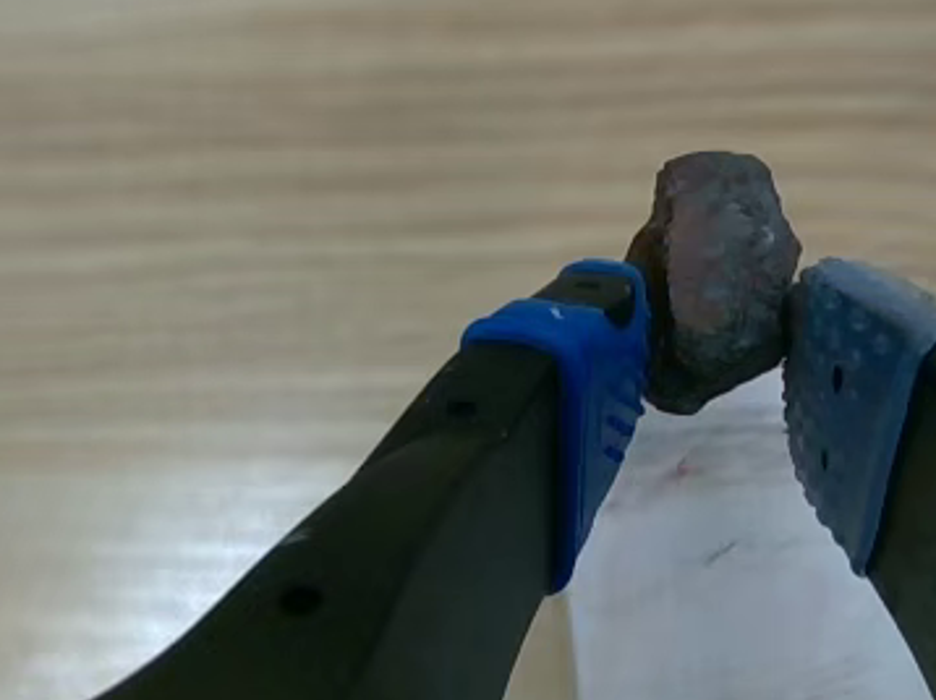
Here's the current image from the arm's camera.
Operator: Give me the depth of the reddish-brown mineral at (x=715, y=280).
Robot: About 14.3cm.
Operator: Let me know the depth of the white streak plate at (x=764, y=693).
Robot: About 16.6cm.
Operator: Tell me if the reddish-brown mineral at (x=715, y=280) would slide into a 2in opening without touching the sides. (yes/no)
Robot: Yes.
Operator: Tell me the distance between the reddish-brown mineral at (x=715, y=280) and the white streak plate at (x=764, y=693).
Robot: About 7.1cm.
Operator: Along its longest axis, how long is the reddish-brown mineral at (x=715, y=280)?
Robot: About 3.4cm.
